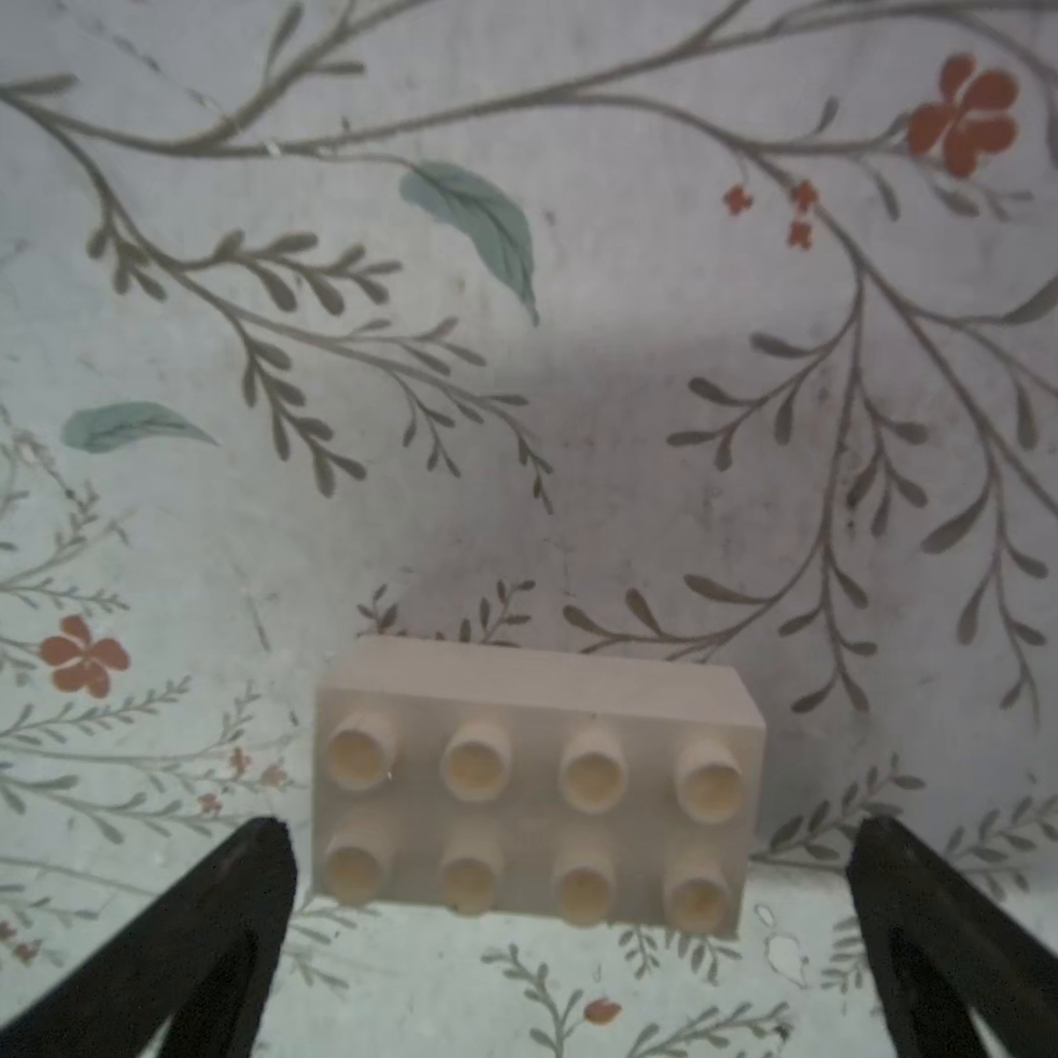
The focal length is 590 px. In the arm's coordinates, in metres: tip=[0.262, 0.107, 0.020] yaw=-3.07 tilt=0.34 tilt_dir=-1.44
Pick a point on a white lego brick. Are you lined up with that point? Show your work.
White lego brick: pixel (536, 786)
Spot straight below the gripper: (575, 855)
Gap right in the picture ≈ -0.006 m
Gap up in the picture ≈ 0.016 m
Picture right, in the arm's axes = (cos(yaw), sin(yaw)) = (cos(-3.07), sin(-3.07)) = (-0.997, -0.072)
Picture up, in the arm's axes = (-sin(yaw), cos(yaw)) = (0.072, -0.997)
Move = gap right × picture right + gap up × picture up = -0.006 × (-0.997, -0.072) + 0.016 × (0.072, -0.997) = (0.007, -0.016) m
New position = tip + move = (0.262, 0.107) + (0.007, -0.016) = (0.269, 0.091) m
Distance to move = √(0.007² + (-0.016)²) = 0.017 m
Lined up (within 0.02 m)? 0.017 < 0.02, so yes
